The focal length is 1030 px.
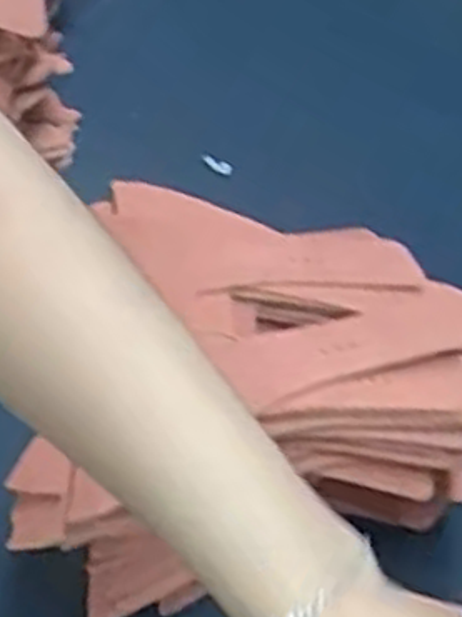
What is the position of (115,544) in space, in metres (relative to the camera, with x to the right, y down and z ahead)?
(-0.055, 0.110, 0.497)

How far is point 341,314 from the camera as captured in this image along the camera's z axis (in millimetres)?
496

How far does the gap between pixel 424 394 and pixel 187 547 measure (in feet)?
0.583

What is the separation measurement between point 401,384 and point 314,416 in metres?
0.042

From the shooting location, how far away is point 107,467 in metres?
0.336

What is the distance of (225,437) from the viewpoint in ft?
1.096

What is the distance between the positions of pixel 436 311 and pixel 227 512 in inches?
8.17

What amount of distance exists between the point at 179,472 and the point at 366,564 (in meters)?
0.070

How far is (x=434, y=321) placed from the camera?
1.631 ft

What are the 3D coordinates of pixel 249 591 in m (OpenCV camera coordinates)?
(0.005, 0.085, 0.328)

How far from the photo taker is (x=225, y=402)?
0.341 metres

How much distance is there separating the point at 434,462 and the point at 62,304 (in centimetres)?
23.3

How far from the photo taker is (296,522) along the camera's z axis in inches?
13.23

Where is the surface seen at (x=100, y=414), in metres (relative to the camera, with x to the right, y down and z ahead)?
(-0.041, 0.033, 0.328)

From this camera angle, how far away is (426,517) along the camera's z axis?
58.6 cm

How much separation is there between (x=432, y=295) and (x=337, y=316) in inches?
1.87

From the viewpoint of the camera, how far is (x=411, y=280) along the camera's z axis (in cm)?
50.5

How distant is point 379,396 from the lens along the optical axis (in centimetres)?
47.1
